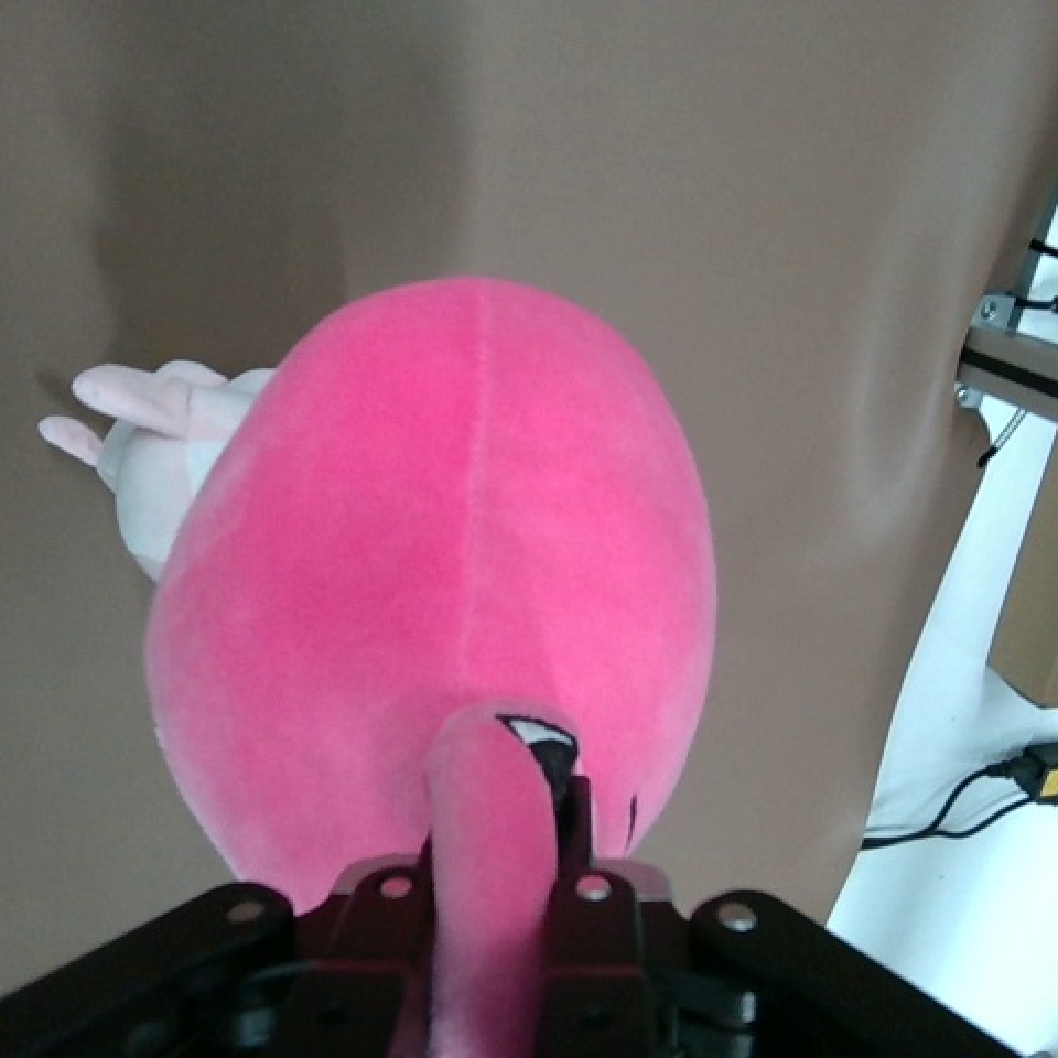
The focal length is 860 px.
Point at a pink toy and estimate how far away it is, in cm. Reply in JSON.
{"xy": [441, 560], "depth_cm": 17.2}
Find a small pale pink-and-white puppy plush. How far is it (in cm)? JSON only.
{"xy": [177, 413], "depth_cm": 34.0}
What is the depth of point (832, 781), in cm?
73.0
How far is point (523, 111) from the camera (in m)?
0.452
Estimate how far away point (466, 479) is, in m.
0.180
